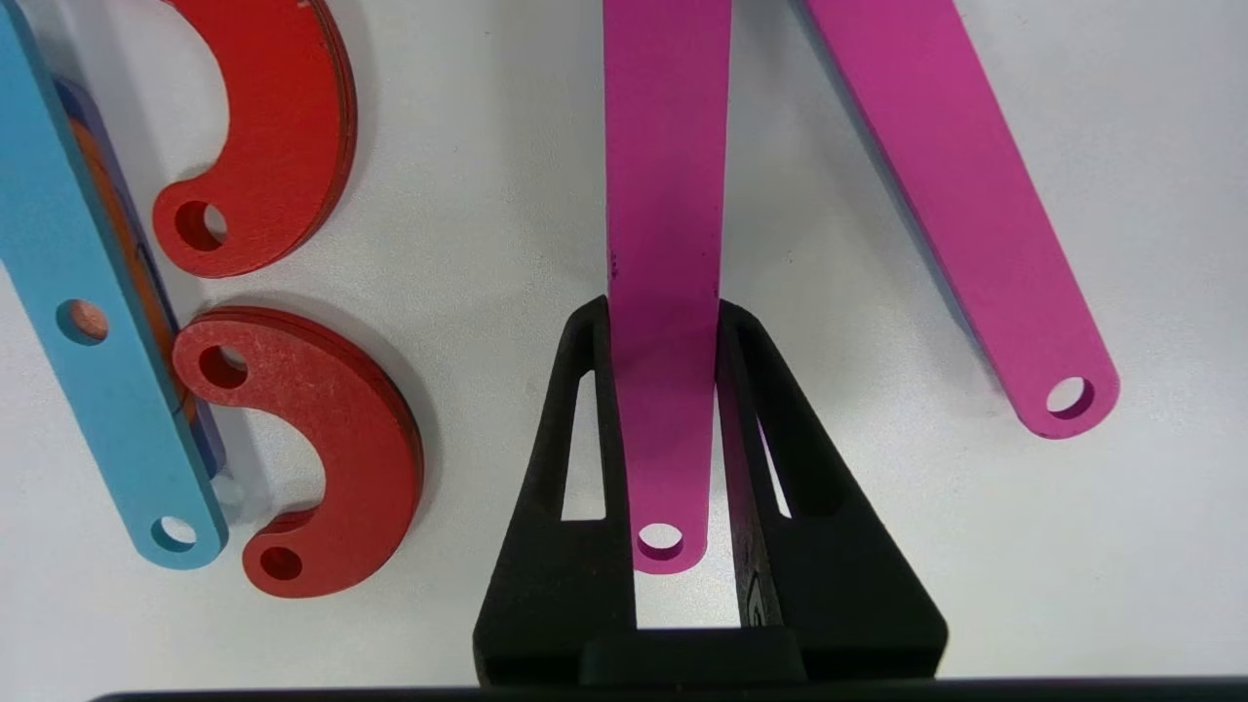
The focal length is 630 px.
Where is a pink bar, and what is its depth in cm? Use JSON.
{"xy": [899, 42], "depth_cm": 10.5}
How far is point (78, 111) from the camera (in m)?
0.115
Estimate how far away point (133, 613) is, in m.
0.162
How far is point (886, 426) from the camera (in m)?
0.143
